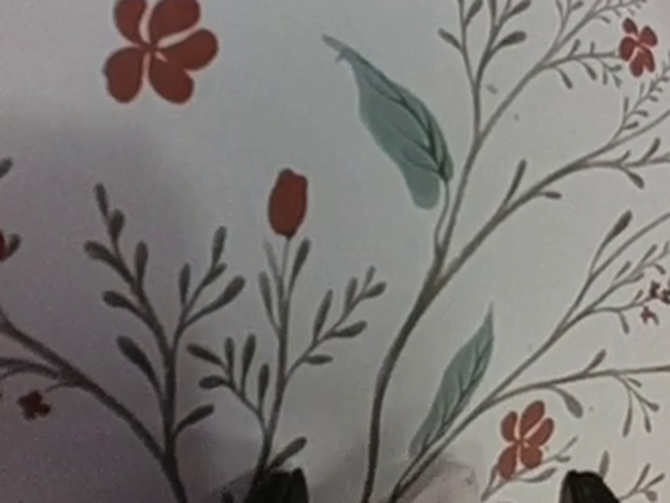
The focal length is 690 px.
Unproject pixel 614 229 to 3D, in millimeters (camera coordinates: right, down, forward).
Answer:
(58, -4, 136)

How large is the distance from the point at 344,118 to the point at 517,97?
0.037 metres

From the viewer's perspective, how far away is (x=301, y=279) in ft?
0.339

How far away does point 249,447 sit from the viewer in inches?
3.97

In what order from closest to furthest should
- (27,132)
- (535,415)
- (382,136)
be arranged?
(27,132) → (382,136) → (535,415)

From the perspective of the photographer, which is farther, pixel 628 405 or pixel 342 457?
pixel 628 405

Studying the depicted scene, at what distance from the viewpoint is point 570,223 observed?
0.424 ft

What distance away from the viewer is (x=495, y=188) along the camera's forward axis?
0.392 ft

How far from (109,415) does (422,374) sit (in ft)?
0.169

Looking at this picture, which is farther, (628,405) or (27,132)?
(628,405)

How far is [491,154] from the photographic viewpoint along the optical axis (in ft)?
0.390

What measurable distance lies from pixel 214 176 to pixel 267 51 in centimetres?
2.0

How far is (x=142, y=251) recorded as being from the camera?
0.092 meters

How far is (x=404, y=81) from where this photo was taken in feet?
0.358

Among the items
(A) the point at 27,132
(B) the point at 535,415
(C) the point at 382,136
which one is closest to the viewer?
(A) the point at 27,132

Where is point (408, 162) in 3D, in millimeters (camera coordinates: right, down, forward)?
(12, -14, 111)

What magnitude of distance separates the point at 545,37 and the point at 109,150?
0.275 ft

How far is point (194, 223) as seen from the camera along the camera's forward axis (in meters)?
0.095

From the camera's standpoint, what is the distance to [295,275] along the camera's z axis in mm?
103

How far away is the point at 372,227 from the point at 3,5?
0.209 feet

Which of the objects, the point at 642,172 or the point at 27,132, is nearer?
the point at 27,132

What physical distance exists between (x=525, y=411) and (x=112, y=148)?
0.288ft

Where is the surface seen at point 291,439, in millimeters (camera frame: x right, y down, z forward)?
(-7, 29, 104)
